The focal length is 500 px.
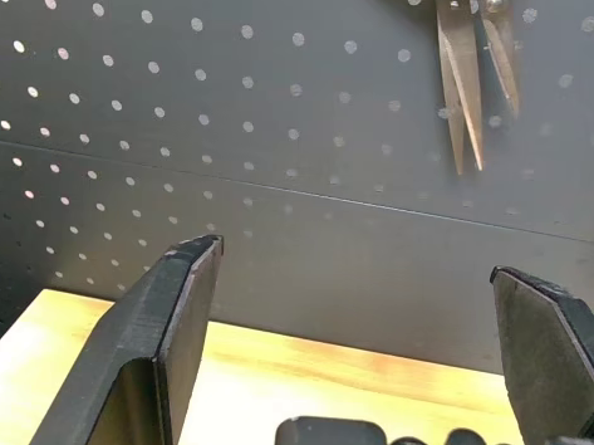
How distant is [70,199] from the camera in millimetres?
315

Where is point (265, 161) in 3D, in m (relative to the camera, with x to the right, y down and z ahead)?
(-0.017, -0.032, 0.268)

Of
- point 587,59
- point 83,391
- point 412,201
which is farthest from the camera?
point 412,201

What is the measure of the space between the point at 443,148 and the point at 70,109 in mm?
195

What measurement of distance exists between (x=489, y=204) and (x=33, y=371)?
33.2 centimetres

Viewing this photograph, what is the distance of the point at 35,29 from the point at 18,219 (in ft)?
0.452

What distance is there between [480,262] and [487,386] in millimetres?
106

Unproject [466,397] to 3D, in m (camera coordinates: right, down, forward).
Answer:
(0.114, 0.119, 0.324)

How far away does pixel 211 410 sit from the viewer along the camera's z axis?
1.090 feet

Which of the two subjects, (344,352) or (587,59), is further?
(344,352)

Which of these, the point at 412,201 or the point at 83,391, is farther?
the point at 412,201

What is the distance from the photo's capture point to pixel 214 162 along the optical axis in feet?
0.903

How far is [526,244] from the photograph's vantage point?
26.7cm

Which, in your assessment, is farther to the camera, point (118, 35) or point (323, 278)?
point (323, 278)

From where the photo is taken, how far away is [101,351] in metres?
0.082

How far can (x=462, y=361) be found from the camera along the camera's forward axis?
1.105 ft

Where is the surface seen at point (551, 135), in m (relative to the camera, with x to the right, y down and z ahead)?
(0.118, -0.041, 0.225)

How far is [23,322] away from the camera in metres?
0.399

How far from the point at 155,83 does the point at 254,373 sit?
0.205m

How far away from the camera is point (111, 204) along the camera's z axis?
31.0 centimetres

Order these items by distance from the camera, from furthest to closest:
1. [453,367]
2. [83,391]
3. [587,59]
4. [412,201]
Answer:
[453,367] > [412,201] > [587,59] > [83,391]

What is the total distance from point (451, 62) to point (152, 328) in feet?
0.542

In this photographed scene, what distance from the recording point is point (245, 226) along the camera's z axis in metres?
0.300
